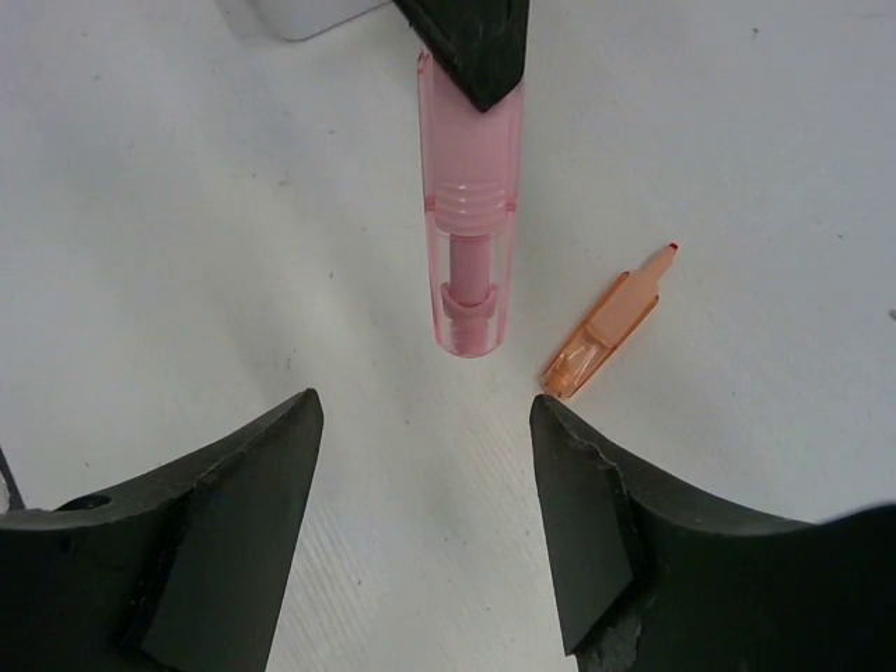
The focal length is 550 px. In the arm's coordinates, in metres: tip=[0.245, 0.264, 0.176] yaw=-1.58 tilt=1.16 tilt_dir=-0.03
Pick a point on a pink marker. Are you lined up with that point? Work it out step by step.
Pink marker: pixel (469, 238)
Where the gripper would land if lowered vertically: (426, 452)
Gap right in the picture ≈ 0.012 m
Gap up in the picture ≈ 0.041 m
Picture right, in the arm's axes = (cos(yaw), sin(yaw)) = (cos(-1.58), sin(-1.58)) = (-0.009, -1.000)
Picture up, in the arm's axes = (-sin(yaw), cos(yaw)) = (1.000, -0.009)
Move = gap right × picture right + gap up × picture up = 0.012 × (-0.009, -1.000) + 0.041 × (1.000, -0.009) = (0.041, -0.012) m
Goal = tip + move = (0.245, 0.264) + (0.041, -0.012) = (0.286, 0.252) m
Distance to move = √(0.041² + (-0.012)²) = 0.043 m
Lined up (within 0.02 m)? 0.043 ≥ 0.02, so no
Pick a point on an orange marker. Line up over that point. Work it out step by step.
Orange marker: pixel (602, 329)
Where the gripper would land if lowered vertically: (426, 452)
Gap right in the picture ≈ 0.097 m
Gap up in the picture ≈ 0.067 m
Picture right, in the arm's axes = (cos(yaw), sin(yaw)) = (cos(-1.58), sin(-1.58)) = (-0.009, -1.000)
Picture up, in the arm's axes = (-sin(yaw), cos(yaw)) = (1.000, -0.009)
Move = gap right × picture right + gap up × picture up = 0.097 × (-0.009, -1.000) + 0.067 × (1.000, -0.009) = (0.066, -0.098) m
Goal = tip + move = (0.245, 0.264) + (0.066, -0.098) = (0.311, 0.166) m
Distance to move = √(0.066² + (-0.098)²) = 0.118 m
Already lined up (within 0.02 m)? 0.118 ≥ 0.02, so no
